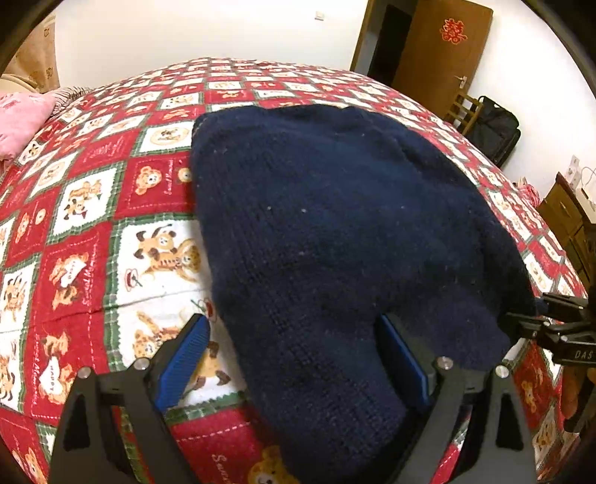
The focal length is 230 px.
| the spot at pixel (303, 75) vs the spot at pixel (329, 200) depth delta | 53.0 cm. |
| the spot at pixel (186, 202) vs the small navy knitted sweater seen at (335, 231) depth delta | 7.6 cm. |
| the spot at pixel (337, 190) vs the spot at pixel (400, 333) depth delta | 3.7 cm. |
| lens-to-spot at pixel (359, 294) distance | 9.9 cm. |
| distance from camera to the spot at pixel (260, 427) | 8.7 cm. |
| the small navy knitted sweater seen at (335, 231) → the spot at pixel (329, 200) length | 1.9 cm. |
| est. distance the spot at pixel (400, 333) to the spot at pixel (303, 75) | 83.7 cm. |
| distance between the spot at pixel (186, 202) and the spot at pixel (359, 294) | 15.9 cm. |
